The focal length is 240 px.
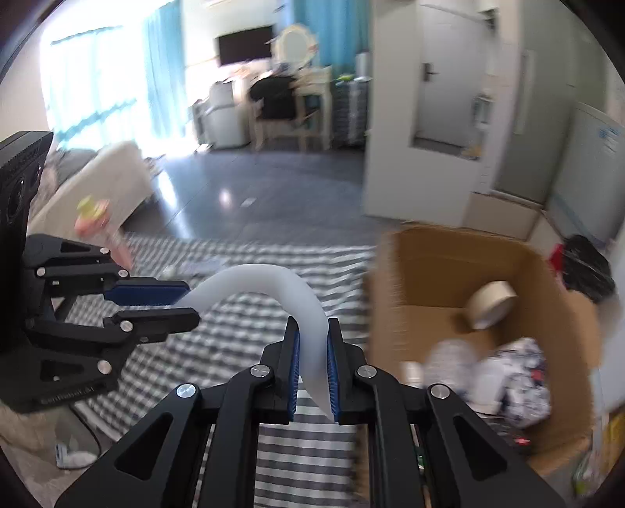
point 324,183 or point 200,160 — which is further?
point 200,160

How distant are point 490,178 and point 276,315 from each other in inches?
54.23

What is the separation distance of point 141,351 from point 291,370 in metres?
0.312

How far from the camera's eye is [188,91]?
233.4 centimetres

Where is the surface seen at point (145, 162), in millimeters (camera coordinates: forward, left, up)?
(1435, 1301, 779)

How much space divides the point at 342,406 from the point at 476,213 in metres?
1.522

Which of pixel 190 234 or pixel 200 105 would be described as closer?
pixel 190 234

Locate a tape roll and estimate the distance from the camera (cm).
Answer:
[490, 305], 26.6 cm

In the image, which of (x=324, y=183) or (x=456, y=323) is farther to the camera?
(x=324, y=183)

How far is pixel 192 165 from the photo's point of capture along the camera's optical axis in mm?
2215

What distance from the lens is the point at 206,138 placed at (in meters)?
2.421

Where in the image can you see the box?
(547, 281)

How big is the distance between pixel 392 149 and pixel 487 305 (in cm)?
101.2

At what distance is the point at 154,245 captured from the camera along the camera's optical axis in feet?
1.405

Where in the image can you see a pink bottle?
[102,227]

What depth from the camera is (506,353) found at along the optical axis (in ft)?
0.716

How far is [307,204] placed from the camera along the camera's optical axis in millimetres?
1469

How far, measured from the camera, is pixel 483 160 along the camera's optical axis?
0.964 metres

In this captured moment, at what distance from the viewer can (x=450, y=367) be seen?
214 millimetres

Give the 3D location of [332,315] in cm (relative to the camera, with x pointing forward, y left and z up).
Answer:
(28.9, -2.4, -6.5)

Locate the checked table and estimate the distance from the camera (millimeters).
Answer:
[242,352], 273 millimeters
